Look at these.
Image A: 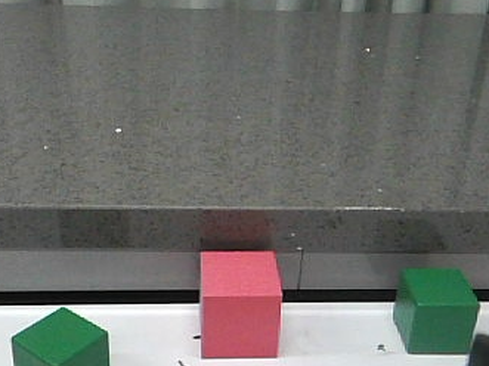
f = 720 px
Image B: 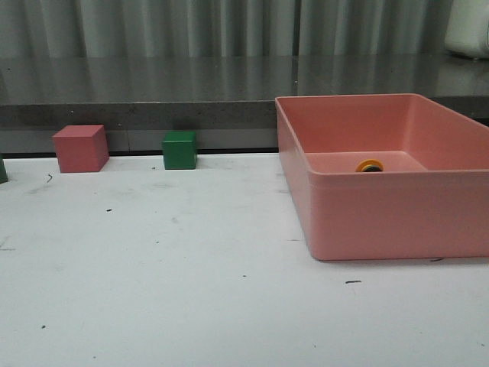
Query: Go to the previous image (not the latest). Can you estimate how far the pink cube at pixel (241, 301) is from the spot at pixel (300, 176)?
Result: 14.5 centimetres
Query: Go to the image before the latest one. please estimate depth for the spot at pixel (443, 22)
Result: 110.0 centimetres
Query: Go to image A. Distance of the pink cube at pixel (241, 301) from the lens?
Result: 52.7 centimetres
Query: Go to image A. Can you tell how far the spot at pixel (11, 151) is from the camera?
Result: 64.5 centimetres
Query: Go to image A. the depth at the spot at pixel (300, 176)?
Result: 62.6 centimetres
